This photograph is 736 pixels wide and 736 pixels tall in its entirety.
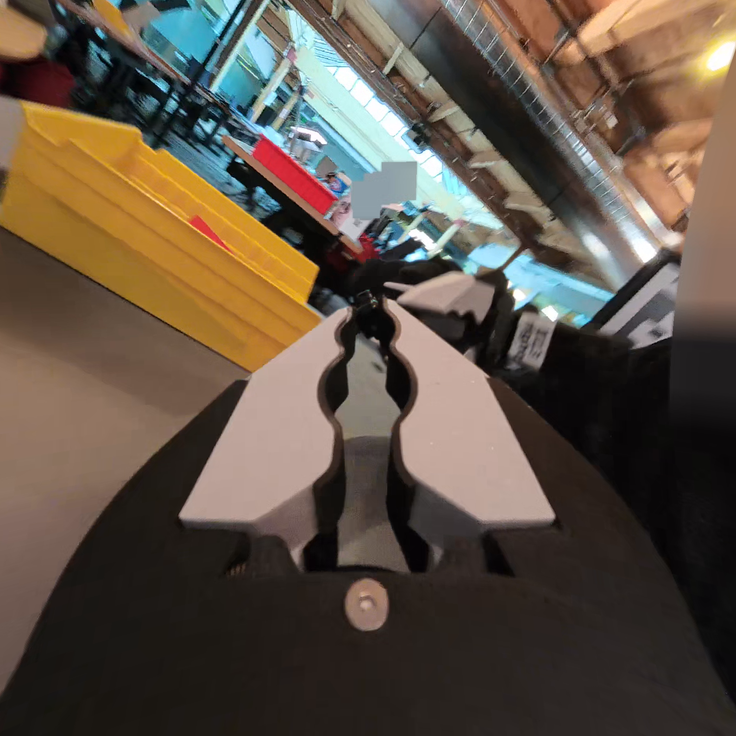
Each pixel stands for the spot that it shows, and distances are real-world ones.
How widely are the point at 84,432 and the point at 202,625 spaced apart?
0.774 feet

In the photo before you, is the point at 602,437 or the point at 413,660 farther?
the point at 602,437

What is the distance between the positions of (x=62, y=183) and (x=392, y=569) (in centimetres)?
41.6

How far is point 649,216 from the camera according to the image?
3.940m

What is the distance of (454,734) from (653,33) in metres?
4.456

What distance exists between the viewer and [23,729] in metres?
0.045

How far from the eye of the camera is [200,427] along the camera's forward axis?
8.2 cm

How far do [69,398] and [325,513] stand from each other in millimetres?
246

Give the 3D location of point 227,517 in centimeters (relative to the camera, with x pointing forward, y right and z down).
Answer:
(6.5, -2.4, 2.5)

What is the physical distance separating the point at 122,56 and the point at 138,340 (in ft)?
11.202

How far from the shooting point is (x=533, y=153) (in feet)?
12.907

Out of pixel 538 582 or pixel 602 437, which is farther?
pixel 602 437

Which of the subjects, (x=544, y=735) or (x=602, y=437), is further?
(x=602, y=437)

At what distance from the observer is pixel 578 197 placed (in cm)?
419.0

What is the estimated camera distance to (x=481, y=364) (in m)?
0.275

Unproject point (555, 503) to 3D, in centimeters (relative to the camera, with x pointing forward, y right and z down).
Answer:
(6.7, 3.3, 2.4)

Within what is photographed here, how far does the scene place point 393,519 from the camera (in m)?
0.380

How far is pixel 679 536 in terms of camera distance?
288 millimetres

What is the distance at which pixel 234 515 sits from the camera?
0.215 feet

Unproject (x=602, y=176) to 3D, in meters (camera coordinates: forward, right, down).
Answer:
(3.612, 2.348, -1.924)

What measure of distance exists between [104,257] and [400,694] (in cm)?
39.5
